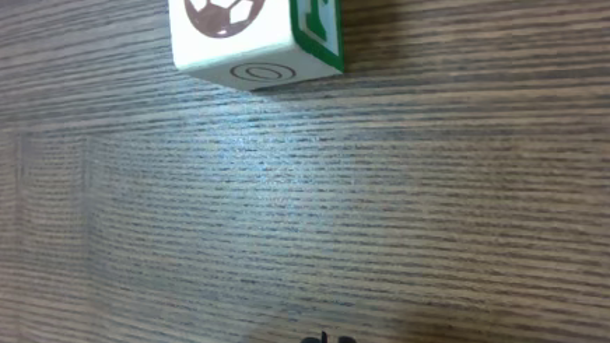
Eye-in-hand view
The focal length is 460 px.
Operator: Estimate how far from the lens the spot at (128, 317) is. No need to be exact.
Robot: ~6 inches
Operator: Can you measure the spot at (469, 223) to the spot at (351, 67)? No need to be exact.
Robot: ~2 inches
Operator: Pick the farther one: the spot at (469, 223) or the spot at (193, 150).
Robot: the spot at (193, 150)
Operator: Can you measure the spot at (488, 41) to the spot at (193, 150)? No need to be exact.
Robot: ~3 inches
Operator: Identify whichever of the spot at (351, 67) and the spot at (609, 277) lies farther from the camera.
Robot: the spot at (351, 67)
